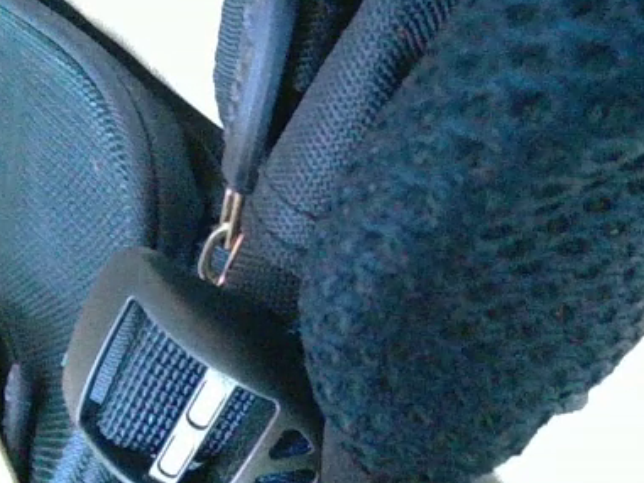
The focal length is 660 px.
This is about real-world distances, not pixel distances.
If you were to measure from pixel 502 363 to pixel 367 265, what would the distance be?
1.7cm

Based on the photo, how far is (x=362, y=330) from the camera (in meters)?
0.063

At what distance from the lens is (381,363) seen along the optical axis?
64mm

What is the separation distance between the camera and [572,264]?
0.062 metres

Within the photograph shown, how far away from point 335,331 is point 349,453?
0.044 ft

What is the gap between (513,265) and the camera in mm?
61

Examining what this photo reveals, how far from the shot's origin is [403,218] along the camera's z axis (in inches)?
2.38

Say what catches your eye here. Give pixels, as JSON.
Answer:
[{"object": "padded mesh shoulder strap", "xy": [526, 198]}, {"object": "black buckle", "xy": [180, 399]}]

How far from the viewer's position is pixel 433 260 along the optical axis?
0.199 ft

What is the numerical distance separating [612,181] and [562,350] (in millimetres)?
18

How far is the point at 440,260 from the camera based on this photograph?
0.061 metres

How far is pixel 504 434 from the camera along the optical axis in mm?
66

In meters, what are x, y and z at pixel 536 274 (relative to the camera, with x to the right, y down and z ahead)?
(0.020, 0.003, 0.062)

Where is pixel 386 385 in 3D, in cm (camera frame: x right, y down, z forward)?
(0.6, 1.4, 6.4)
